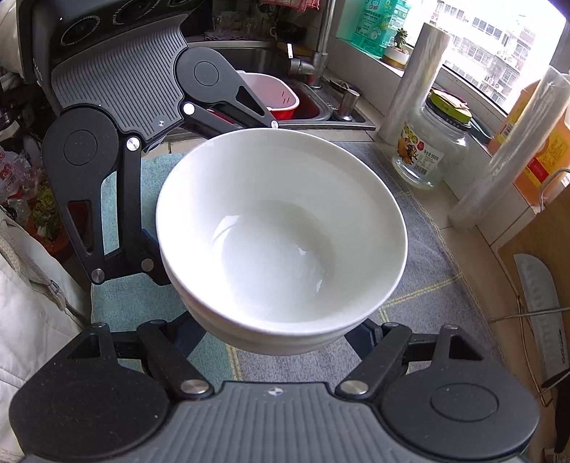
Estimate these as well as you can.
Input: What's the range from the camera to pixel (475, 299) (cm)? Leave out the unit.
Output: 29.0
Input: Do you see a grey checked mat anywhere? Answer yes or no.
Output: Yes
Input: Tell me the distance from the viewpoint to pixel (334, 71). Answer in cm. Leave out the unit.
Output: 68.1
